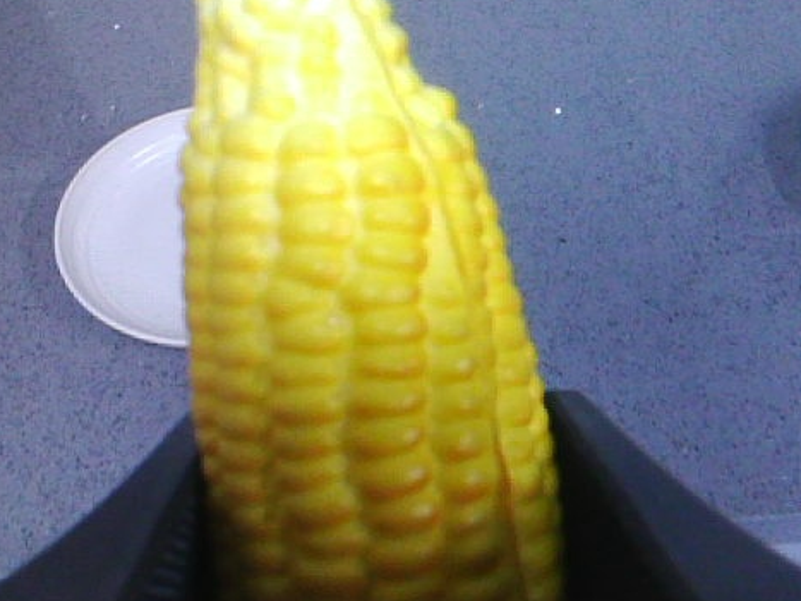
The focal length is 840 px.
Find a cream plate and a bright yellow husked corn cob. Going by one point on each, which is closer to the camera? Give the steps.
Cream plate: pixel (117, 224), depth ≈ 55.4 cm
Bright yellow husked corn cob: pixel (373, 430), depth ≈ 9.0 cm
Depths: 9.0 < 55.4
Closer: bright yellow husked corn cob
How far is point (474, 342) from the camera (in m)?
0.095
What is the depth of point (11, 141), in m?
0.614
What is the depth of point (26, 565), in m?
0.079
